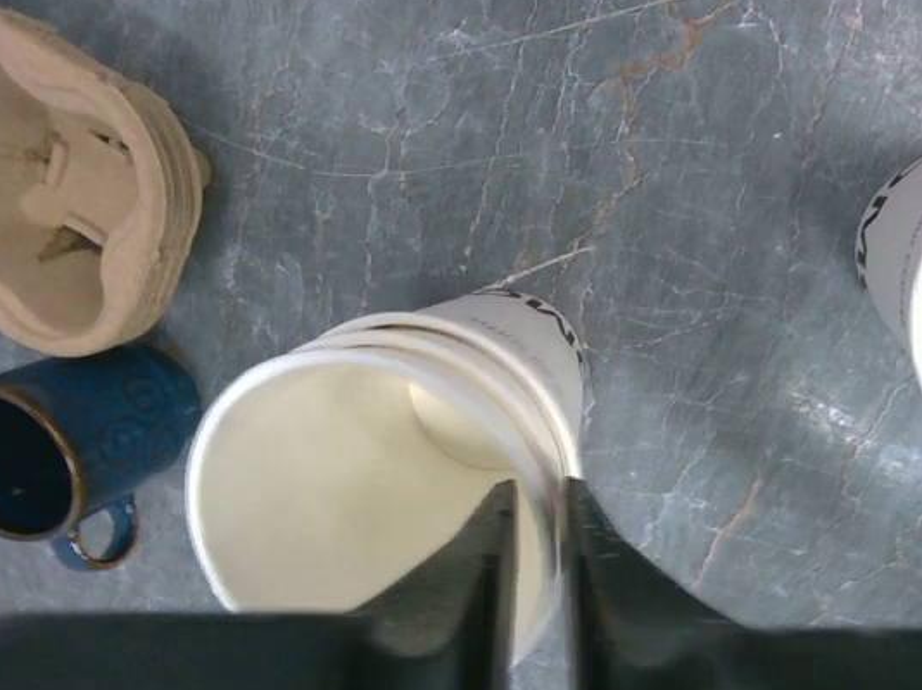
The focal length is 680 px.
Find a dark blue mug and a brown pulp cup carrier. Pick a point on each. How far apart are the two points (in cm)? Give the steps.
Dark blue mug: pixel (78, 428), depth ≈ 24.5 cm
Brown pulp cup carrier: pixel (97, 178), depth ≈ 26.6 cm
Difference in the image plane ≈ 9.9 cm
Depth difference = 26.6 - 24.5 = 2.1 cm
Distance = √(difference in the image plane² + depth difference²) = √(9.9² + 2.1²) = 10.1 cm
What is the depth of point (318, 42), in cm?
25.3
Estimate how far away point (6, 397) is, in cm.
23.6
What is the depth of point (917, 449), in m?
0.27
